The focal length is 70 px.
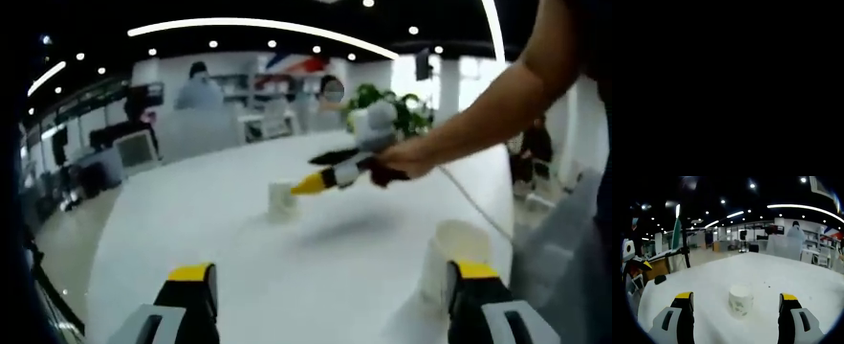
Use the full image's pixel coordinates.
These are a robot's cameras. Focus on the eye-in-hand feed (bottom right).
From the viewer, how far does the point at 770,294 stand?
22.7cm

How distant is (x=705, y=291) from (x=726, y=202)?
394.3cm

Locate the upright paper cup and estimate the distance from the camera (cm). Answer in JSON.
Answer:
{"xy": [740, 301], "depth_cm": 13.1}

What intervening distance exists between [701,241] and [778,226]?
211.58 inches

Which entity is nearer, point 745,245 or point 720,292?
point 720,292

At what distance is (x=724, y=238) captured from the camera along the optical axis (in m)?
5.552

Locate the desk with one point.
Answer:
(802, 280)

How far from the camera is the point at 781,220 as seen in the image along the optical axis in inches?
139.62

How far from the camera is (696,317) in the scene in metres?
0.138

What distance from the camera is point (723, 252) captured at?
495.0cm

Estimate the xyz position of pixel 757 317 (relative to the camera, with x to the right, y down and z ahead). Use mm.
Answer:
(57, 147, 144)

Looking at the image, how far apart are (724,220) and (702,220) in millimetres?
1772

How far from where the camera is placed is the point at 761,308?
174 millimetres

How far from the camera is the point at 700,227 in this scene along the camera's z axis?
16.769 ft

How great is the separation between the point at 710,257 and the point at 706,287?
12.658 ft

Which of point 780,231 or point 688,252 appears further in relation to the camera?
point 780,231

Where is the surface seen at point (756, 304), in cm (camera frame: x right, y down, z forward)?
(6.5, 13.2, 19.3)

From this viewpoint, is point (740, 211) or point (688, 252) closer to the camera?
point (688, 252)

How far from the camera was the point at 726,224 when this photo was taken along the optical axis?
214.83 inches
